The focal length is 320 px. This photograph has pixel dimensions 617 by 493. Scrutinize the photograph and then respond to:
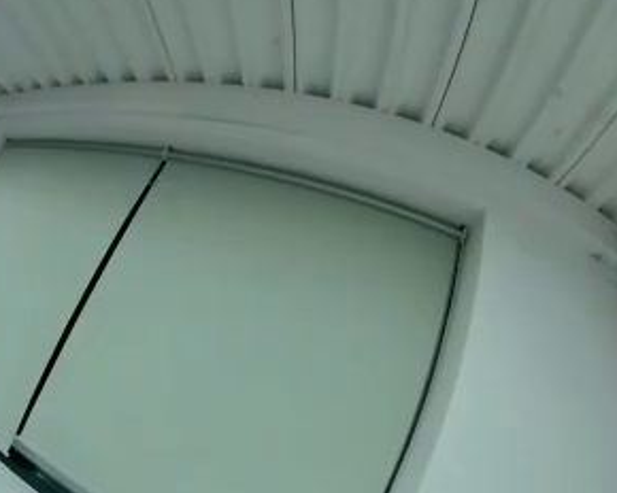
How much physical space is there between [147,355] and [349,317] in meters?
0.965

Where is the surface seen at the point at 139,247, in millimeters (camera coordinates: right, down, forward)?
(-887, -35, 1603)

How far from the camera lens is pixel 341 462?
1186 mm

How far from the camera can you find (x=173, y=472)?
104.1 cm

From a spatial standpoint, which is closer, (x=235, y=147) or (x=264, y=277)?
(x=264, y=277)

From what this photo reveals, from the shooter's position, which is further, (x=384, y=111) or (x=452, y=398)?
(x=384, y=111)

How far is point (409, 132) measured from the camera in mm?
1747

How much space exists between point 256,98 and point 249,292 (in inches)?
42.32

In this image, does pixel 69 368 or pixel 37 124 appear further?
pixel 37 124

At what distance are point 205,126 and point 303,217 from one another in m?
0.758

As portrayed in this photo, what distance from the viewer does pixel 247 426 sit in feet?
3.947

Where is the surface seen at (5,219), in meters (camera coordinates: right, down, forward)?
(-2.056, -0.366, 1.677)

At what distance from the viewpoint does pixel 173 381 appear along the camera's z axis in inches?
49.36

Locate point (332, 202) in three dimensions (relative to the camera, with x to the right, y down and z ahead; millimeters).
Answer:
(130, -230, 1851)

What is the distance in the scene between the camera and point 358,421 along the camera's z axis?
1.284 m

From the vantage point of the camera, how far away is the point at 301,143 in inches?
69.91

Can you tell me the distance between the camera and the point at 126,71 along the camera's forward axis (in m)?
1.888

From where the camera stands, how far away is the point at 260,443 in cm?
117.5

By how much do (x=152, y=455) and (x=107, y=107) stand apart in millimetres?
2101

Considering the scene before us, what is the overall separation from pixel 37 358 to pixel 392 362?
1.805 meters

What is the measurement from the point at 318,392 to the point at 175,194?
132.7 cm
